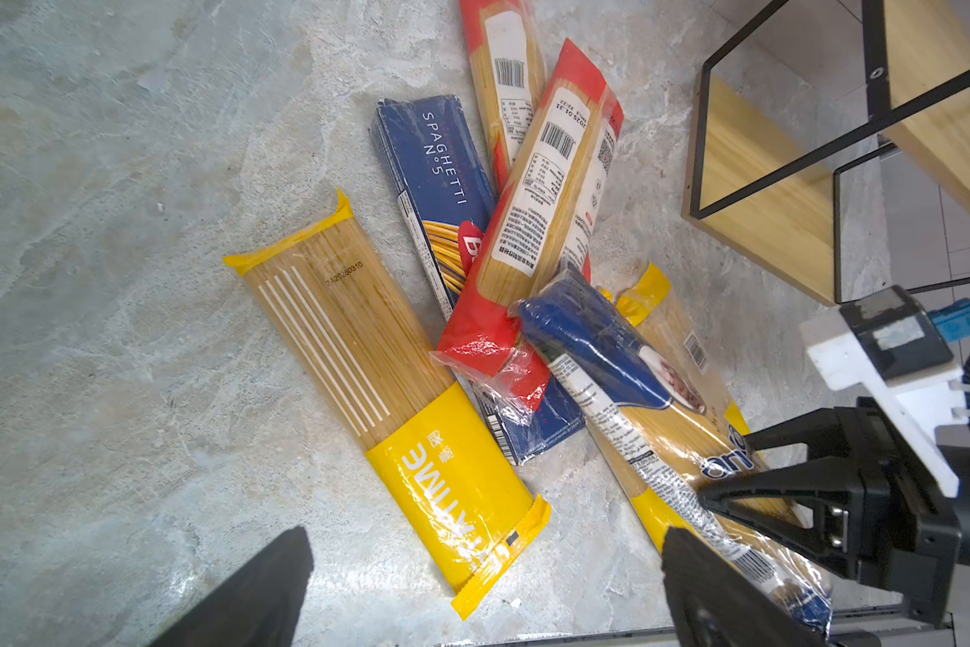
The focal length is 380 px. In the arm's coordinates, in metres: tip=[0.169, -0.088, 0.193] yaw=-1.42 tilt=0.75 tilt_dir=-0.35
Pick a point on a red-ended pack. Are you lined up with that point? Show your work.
Red-ended pack: at (551, 197)
Going straight down, the gripper lands at: (388, 453)
Gap right in the image ≈ 0.110 m
Gap up in the image ≈ 0.173 m
Image right, in the arm's axes = (cos(yaw), sin(yaw)) = (cos(-1.42), sin(-1.42)) = (0.150, -0.989)
Image up, in the arm's axes = (-sin(yaw), cos(yaw)) = (0.989, 0.150)
Move = gap right × image right + gap up × image up = 0.110 × (0.150, -0.989) + 0.173 × (0.989, 0.150) = (0.188, -0.083) m
Goal = tip + move = (0.169, -0.088) + (0.188, -0.083) = (0.357, -0.171) m
Distance to move = √(0.188² + (-0.083)²) = 0.206 m
Lined up (within 0.02 m)? 0.206 ≥ 0.02, so no
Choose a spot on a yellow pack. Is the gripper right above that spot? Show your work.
Yellow pack: at (334, 302)
Going straight down, the gripper lands at: (388, 453)
Gap right in the image ≈ -0.037 m
Gap up in the image ≈ 0.089 m
Image right, in the arm's axes = (cos(yaw), sin(yaw)) = (cos(-1.42), sin(-1.42)) = (0.150, -0.989)
Image up, in the arm's axes = (-sin(yaw), cos(yaw)) = (0.989, 0.150)
Move = gap right × image right + gap up × image up = -0.037 × (0.150, -0.989) + 0.089 × (0.989, 0.150) = (0.082, 0.050) m
Goal = tip + move = (0.169, -0.088) + (0.082, 0.050) = (0.251, -0.038) m
Distance to move = √(0.082² + 0.050²) = 0.096 m
Lined up (within 0.02 m)? 0.096 ≥ 0.02, so no
